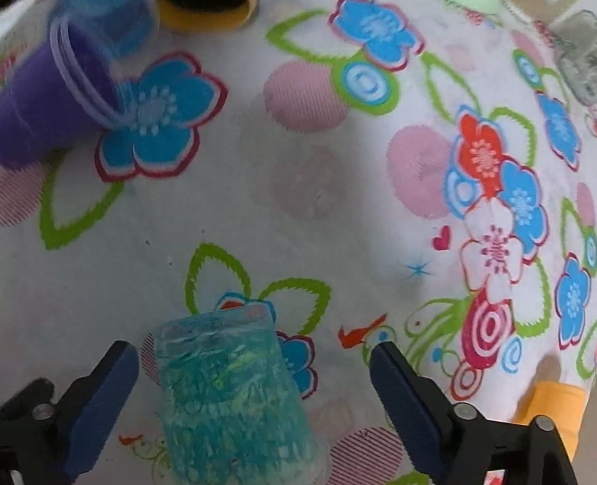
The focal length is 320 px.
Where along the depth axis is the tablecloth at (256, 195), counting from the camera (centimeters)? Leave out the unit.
16.9
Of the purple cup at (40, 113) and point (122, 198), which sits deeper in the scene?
point (122, 198)
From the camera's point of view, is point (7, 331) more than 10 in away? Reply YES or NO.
NO
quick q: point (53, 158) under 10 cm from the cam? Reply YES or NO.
NO
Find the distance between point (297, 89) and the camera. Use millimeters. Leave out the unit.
181
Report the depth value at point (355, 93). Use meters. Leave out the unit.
0.188
